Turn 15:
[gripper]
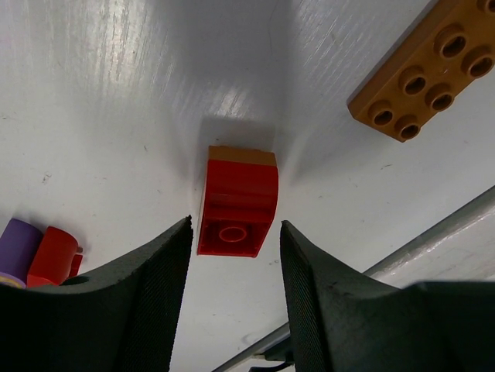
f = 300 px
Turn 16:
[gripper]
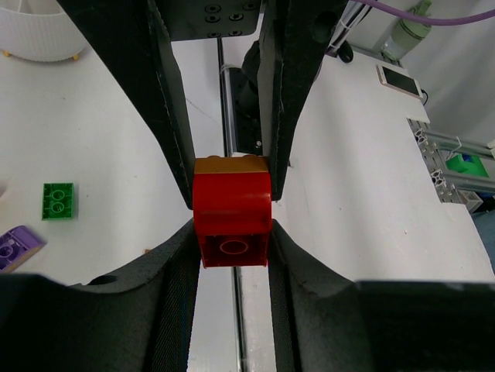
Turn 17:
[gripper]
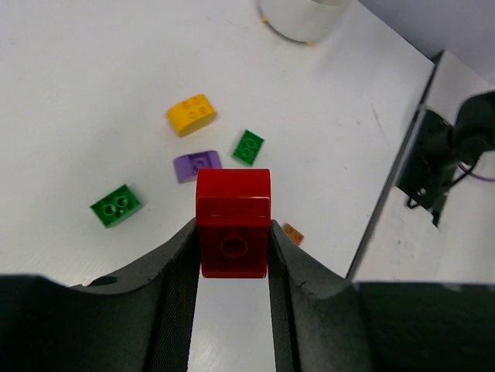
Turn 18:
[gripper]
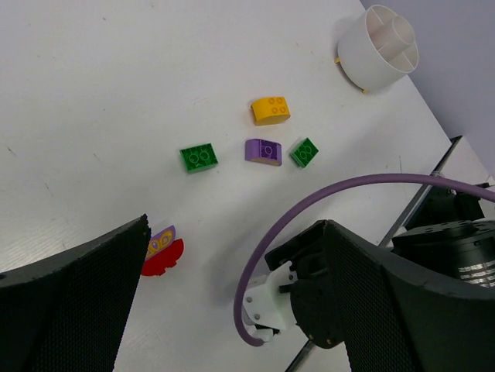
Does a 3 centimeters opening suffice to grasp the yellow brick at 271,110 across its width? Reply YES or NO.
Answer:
NO
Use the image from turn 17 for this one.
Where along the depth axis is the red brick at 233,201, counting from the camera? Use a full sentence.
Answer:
The camera sees the red brick at 233,201 at a depth of 12.2 centimeters.
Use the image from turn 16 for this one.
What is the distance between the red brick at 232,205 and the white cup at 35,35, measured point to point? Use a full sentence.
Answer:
The straight-line distance between the red brick at 232,205 and the white cup at 35,35 is 44.5 centimeters.
